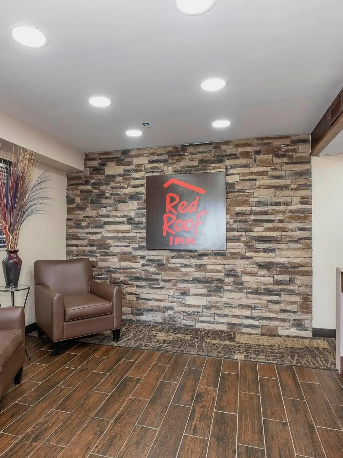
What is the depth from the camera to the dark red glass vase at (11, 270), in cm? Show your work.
Opposite edges: (11, 250), (11, 287)
Real size parallel to the image plane ≈ 36.9 cm
Size in the image = 287 - 250 = 37 px
Focal length ≈ 310 px
Distance from the camera = focal length · real size / size in the image = 310 · 36.9 / 37 = 309.2 cm
